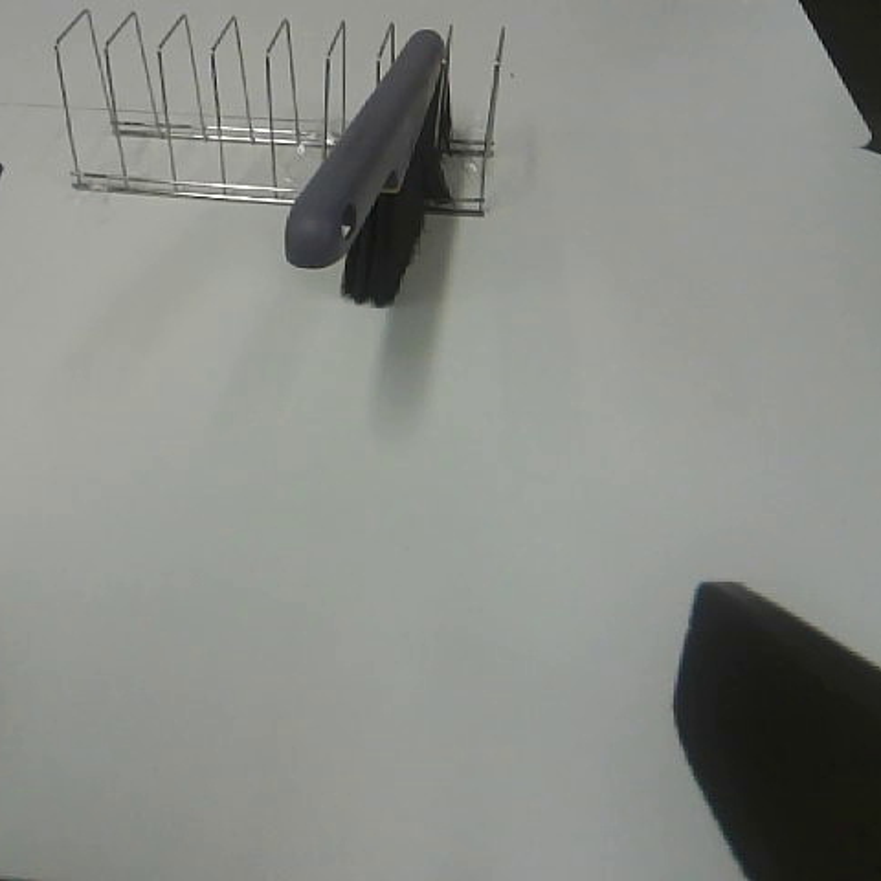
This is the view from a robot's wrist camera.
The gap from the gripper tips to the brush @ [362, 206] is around 33.8 cm.
